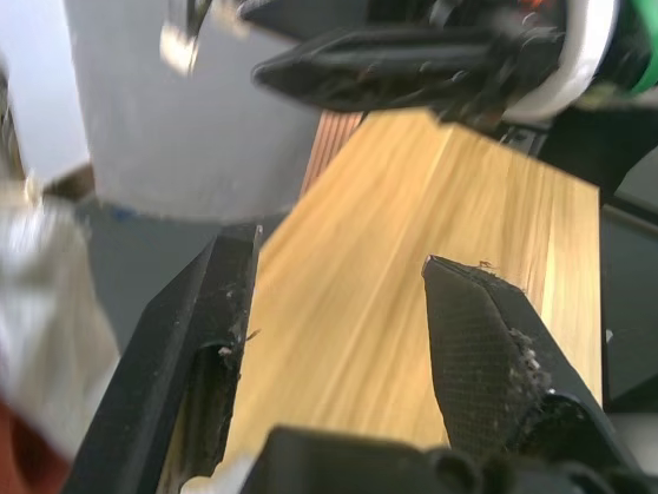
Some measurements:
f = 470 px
* **depth reading for the spot at [570, 374] (inches):** 3
* **point-to-point distance the spot at [541, 397]–the spot at [145, 321] (inches):** 2
* **point-to-point distance the spot at [370, 243]–the spot at [534, 450] (inches):** 14
* **the spot at [570, 374] distance from the spot at [540, 190] (inches):** 19
* **camera-to-spot at [145, 321] distance (inches):** 3
